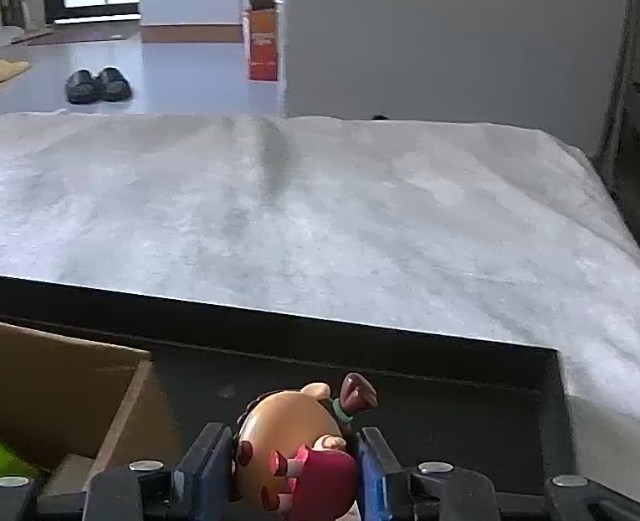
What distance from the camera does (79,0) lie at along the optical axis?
282.2 centimetres

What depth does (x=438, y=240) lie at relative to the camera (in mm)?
470

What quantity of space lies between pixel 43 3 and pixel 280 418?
3.282 m

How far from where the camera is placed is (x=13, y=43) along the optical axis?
2.599m

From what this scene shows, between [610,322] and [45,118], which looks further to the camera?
[45,118]

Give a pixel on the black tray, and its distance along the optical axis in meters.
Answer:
(486, 374), 0.331 meters

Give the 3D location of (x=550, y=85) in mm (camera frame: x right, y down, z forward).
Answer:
(584, -444, 1462)

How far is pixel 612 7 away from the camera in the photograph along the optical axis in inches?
52.65

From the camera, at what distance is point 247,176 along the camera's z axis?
556 millimetres

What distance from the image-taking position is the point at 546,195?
527 millimetres

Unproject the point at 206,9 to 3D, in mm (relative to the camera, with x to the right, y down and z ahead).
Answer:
(-469, -1058, 2446)

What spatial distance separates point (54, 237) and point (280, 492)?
417 millimetres

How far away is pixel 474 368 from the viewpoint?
0.331 meters

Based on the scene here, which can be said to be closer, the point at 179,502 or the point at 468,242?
the point at 179,502

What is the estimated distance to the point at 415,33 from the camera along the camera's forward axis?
4.636 feet

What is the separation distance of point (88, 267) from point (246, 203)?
14.4cm

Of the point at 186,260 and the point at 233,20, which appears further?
the point at 233,20

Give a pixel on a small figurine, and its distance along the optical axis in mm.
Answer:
(294, 475), 111 mm

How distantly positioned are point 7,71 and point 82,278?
7.101 feet
